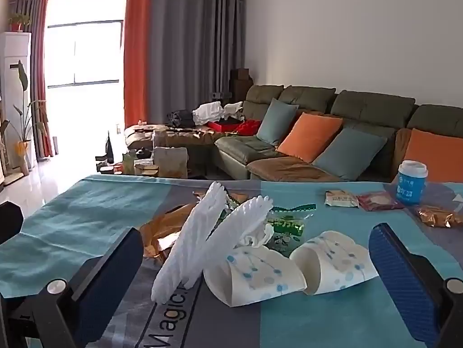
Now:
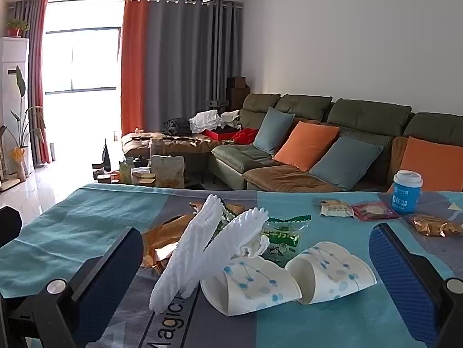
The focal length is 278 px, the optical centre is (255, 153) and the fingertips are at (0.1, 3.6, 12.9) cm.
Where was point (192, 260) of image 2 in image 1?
[195, 249]
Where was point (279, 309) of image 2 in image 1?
[284, 299]
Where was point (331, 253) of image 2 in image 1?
[337, 242]
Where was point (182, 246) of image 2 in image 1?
[184, 235]
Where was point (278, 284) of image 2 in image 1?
[283, 275]
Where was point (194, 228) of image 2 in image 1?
[197, 215]
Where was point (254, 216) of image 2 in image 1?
[259, 204]
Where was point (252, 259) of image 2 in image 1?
[256, 249]
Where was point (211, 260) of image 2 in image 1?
[214, 249]
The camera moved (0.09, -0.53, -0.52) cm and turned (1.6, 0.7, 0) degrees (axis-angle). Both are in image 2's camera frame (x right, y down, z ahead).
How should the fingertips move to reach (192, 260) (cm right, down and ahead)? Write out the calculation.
Same point in image 1: (195, 249)
Lens distortion: small
Without the rotation = (195, 249) rotated by (-1.6, -0.7, 0) degrees = (191, 258)
Disparity in y = 258 - 260 = -2 px, too small to triangulate
Depth ~ 23.4 cm
Right of the camera ~ -5.7 cm
Down from the camera ~ 9.6 cm
Offset = (right, down, depth) - fingertips = (-5.7, 9.6, 23.4) - (0.1, 3.6, 12.9) = (-5.8, 6.0, 10.5) cm
Between the fingers? no
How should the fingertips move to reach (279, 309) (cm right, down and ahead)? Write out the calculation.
Same point in image 1: (284, 299)
Lens distortion: too large to triangulate
Depth ~ 24.7 cm
Right of the camera ~ 2.4 cm
Down from the camera ~ 15.6 cm
Offset = (right, down, depth) - fingertips = (2.4, 15.6, 24.7) - (0.1, 3.6, 12.9) = (2.3, 12.0, 11.8) cm
Between the fingers? no
